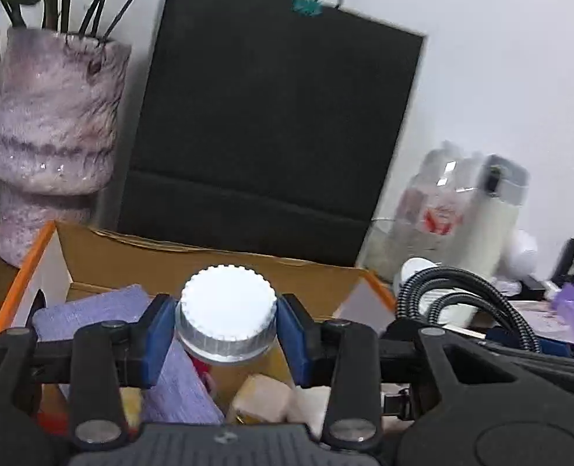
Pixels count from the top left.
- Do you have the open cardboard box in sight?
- yes
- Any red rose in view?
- no
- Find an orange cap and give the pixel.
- I don't see the orange cap anywhere in the frame.
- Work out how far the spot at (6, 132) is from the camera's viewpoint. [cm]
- 32.3cm
